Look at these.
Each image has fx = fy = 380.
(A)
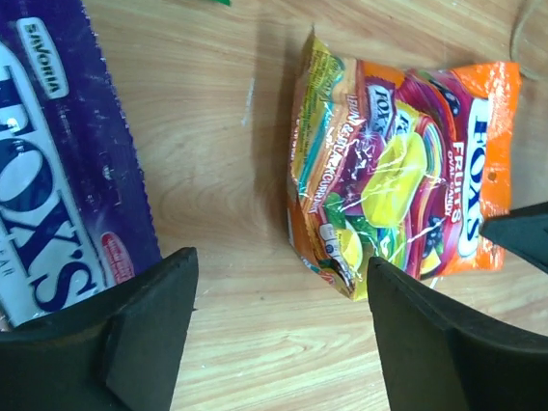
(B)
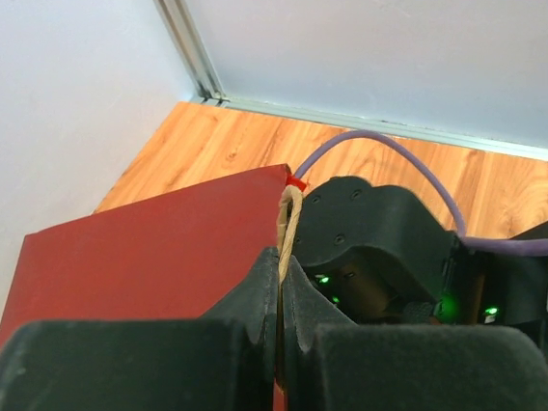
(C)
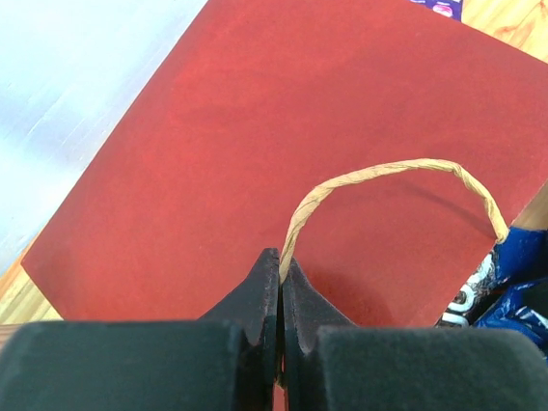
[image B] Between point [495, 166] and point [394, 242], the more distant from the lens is point [495, 166].
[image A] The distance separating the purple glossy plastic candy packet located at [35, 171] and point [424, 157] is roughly 16.7 centimeters.
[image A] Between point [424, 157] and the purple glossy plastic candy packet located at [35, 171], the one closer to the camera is the purple glossy plastic candy packet located at [35, 171].
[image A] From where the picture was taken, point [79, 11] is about 10.9 centimeters away.
